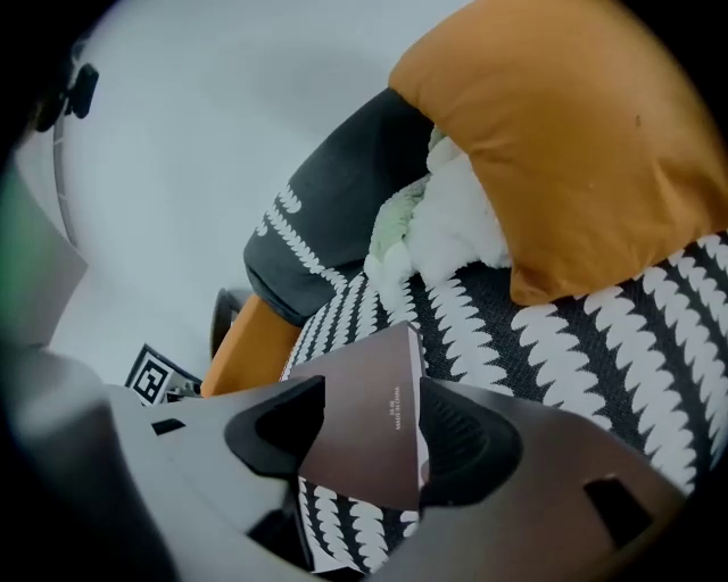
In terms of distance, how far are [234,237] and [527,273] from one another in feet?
2.442

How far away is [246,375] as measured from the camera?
368mm

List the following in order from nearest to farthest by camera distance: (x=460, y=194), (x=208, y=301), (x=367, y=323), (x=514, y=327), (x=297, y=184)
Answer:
(x=514, y=327)
(x=460, y=194)
(x=367, y=323)
(x=297, y=184)
(x=208, y=301)

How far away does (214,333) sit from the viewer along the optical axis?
16.89 inches

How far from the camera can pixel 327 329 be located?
1.263 ft

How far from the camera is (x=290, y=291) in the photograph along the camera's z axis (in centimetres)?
49.7

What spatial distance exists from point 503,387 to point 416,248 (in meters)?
0.198

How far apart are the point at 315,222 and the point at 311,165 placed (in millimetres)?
135

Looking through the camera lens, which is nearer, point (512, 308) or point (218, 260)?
point (512, 308)

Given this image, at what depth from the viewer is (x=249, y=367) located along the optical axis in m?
0.384

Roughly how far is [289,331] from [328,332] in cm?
23.3

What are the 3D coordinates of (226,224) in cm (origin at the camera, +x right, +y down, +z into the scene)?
(-48.8, -23.3, 46.9)

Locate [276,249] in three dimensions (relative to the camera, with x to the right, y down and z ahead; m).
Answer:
(-0.257, -0.120, 0.439)

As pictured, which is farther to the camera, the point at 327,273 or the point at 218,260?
the point at 218,260

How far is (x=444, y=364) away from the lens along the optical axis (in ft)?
0.552

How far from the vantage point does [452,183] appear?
7.79 inches

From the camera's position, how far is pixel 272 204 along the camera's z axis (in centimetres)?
39.5

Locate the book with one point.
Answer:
[370,399]
